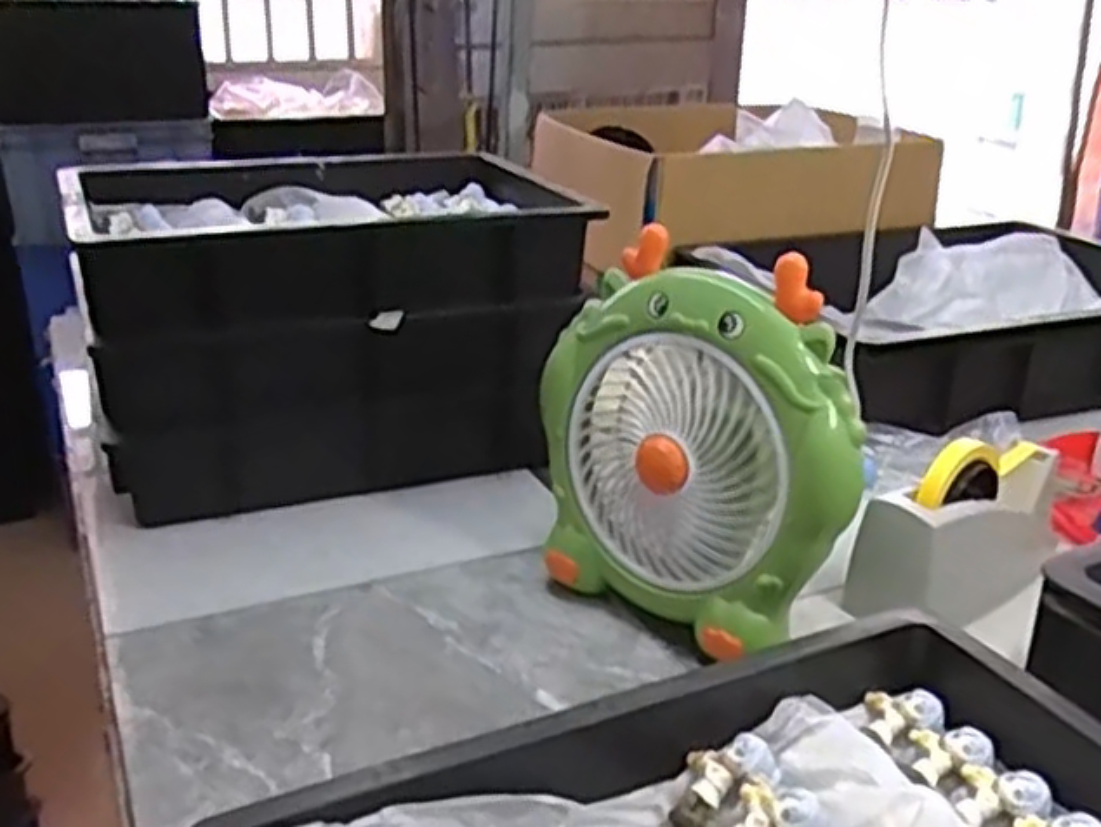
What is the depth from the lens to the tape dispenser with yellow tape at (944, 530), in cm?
86.3
